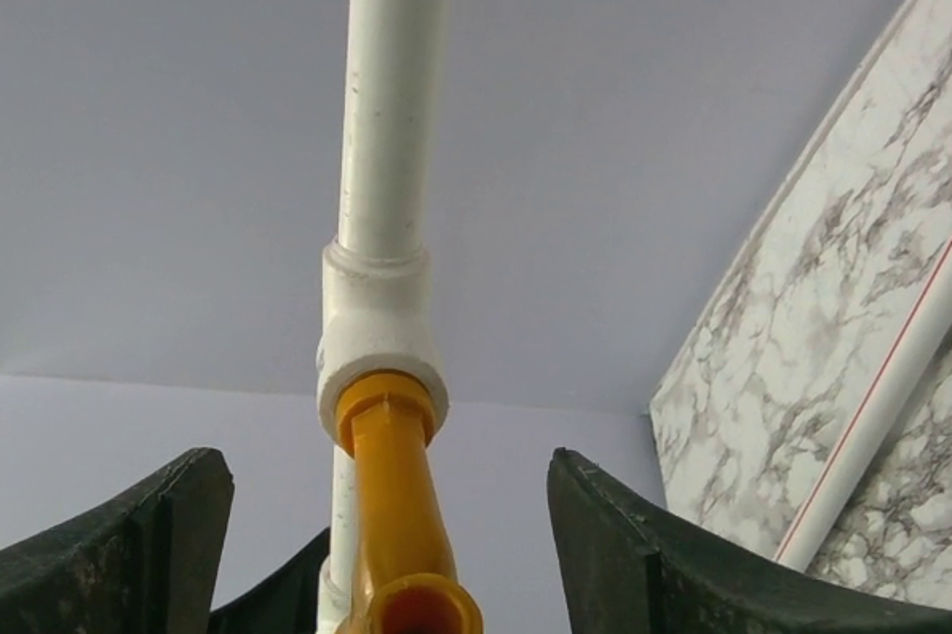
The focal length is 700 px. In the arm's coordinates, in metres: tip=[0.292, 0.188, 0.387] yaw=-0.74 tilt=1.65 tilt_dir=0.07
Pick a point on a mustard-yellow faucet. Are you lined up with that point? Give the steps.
Mustard-yellow faucet: pixel (400, 535)
Going straight down, the gripper lands: right of the image
Error right in the image ≈ -0.012 m
Error up in the image ≈ -0.006 m
Image right, in the arm's axes = (cos(yaw), sin(yaw)) = (cos(-0.74), sin(-0.74)) = (0.738, -0.674)
Image up, in the arm's axes = (-sin(yaw), cos(yaw)) = (0.674, 0.738)
Move = error right × image right + error up × image up = -0.012 × (0.738, -0.674) + (-0.006) × (0.674, 0.738) = (-0.013, 0.004) m
Goal = tip + move = (0.292, 0.188) + (-0.013, 0.004) = (0.279, 0.192) m
Distance to move = √((-0.013)² + 0.004²) = 0.014 m
Lined up (within 0.02 m)? 0.014 < 0.02, so yes
